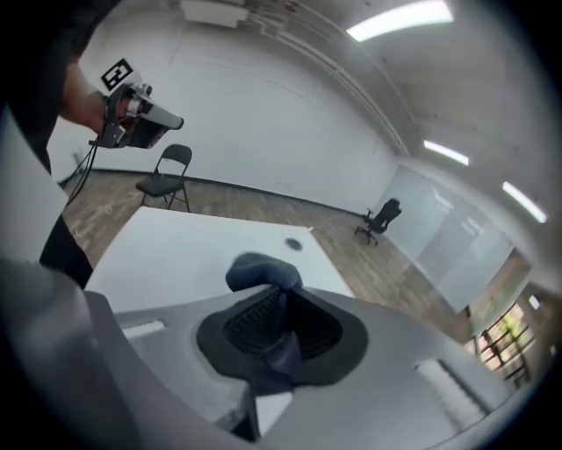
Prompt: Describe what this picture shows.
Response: A wide-angle view from a gripper holding dark blue fabric over a white table, with a person holding another device on the left and chairs in a bright room behind.

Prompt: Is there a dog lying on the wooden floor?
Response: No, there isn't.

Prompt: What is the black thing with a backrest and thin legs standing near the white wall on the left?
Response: It is a black folding chair.

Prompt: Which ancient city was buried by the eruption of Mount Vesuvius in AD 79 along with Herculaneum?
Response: Pompeii

Prompt: Give me the range from the camera to the spot at pixel (244,243). Spell it out.
Response: Fourteen inches.

Prompt: what is distance of the dark disc @ (294,244) to the camera
Spell it out.
Response: Seventeen inches.

Prompt: How much distance separates the camera from the spot at pixel (226,292)? Spell it out.
Response: Nine inches.

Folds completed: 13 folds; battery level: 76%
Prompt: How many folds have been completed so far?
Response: 13 folds

Prompt: What's the camera depth reading for the spot at pixel (254,120)? Spell it out.
Response: Seventy-five inches.

